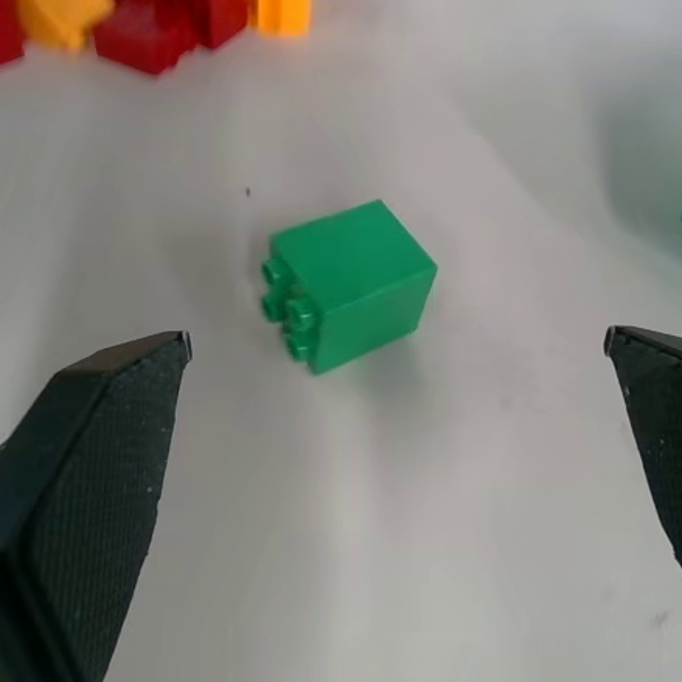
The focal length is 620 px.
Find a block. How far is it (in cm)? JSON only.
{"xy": [350, 285], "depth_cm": 17.2}
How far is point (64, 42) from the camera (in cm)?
25.1
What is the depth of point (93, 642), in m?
0.067
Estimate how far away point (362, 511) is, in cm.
16.5
